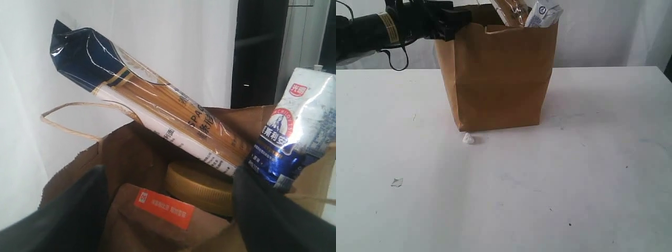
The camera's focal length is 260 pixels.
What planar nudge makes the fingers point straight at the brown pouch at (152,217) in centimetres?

left by 1 cm and down by 7 cm

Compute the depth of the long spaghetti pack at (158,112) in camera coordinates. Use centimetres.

22 cm

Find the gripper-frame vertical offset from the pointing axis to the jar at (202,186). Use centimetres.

down by 6 cm

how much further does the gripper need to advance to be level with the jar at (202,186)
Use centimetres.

8 cm

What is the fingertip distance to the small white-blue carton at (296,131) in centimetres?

13 cm

